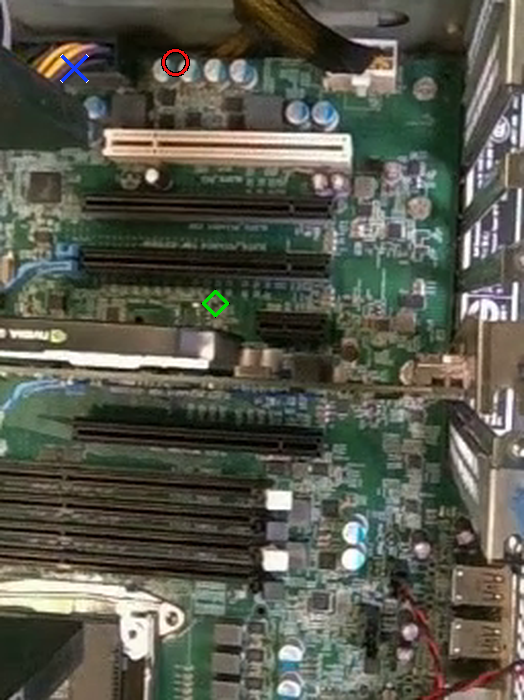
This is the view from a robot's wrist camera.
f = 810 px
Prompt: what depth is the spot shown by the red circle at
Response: 29 cm

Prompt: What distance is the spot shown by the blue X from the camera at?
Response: 26 cm

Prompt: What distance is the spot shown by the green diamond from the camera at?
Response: 29 cm

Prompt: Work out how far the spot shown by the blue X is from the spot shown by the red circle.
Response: 4 cm

